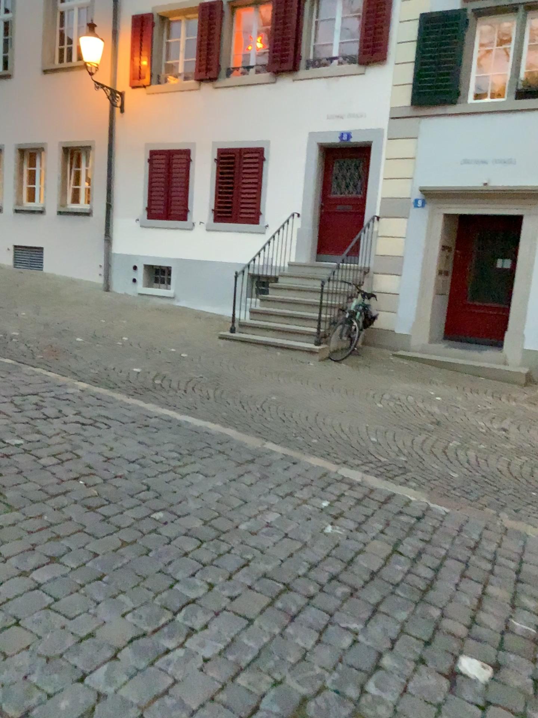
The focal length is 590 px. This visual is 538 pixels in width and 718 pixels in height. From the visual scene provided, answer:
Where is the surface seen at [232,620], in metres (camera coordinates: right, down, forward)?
(-0.14, 1.03, 2.28)

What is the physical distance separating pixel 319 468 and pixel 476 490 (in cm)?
120

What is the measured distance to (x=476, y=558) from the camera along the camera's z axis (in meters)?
3.27

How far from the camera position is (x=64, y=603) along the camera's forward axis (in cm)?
223

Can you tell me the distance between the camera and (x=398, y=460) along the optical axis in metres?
4.84

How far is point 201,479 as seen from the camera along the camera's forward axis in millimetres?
3744

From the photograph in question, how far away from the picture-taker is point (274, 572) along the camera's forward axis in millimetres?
2717

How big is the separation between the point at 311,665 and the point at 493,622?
0.98 metres

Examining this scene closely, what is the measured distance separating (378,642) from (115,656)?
990mm

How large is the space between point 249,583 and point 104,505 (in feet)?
3.20

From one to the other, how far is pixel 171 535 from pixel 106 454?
1167 mm

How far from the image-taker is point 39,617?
212 cm

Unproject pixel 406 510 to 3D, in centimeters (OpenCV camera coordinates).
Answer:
(89, 102, 382)

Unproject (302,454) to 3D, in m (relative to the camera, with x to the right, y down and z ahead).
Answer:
(0.27, 0.80, 4.62)

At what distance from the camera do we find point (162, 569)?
8.47 feet

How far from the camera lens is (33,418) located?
4.37 meters

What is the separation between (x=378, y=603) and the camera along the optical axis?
2.59 metres
